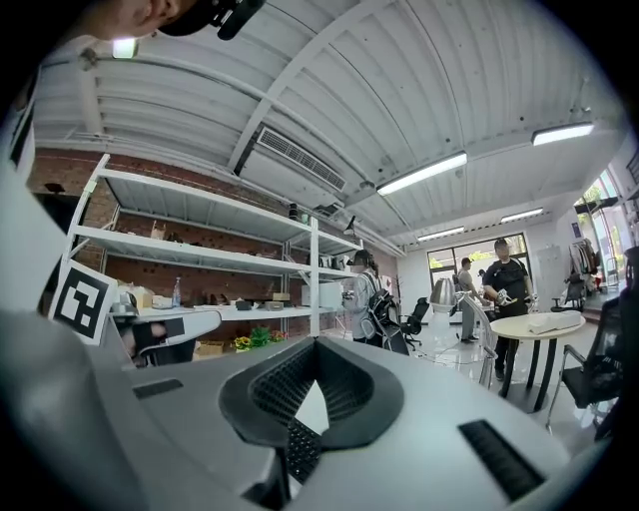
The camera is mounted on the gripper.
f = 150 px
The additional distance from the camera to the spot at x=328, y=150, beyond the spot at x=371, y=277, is 0.28 m.
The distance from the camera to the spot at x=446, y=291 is 0.26 m.
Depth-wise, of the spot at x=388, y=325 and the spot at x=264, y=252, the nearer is the spot at x=388, y=325.
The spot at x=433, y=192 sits 2.25 m from the camera.
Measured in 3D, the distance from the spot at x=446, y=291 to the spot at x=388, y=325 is 1.15 m.
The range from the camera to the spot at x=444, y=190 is 2.13 m.
